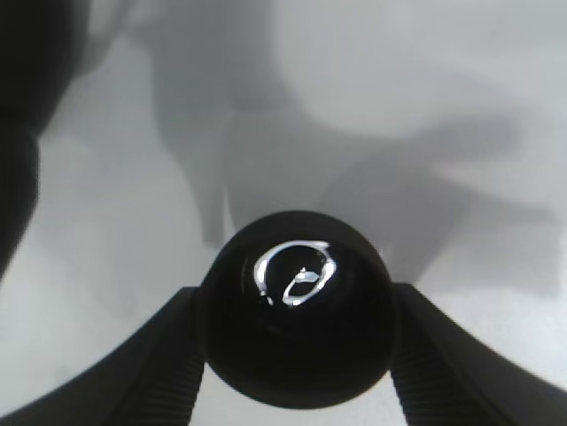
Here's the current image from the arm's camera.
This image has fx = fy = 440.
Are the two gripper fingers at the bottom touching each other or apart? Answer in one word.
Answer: Apart
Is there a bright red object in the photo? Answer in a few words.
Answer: No, nothing red.
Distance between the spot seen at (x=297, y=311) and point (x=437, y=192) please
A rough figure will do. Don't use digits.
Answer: five centimetres
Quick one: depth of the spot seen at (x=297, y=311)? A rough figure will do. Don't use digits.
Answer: thirteen centimetres
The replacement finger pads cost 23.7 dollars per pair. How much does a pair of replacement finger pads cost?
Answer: A pair of replacement finger pads costs 23.7 dollars.
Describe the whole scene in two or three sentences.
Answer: A shiny, dark, rounded object sits between two dark gripper fingers at the bottom of the view, with a curved white reflection on it. Behind it is a pale, plain surface with soft grey shadows. Another dark shape runs along the left edge.
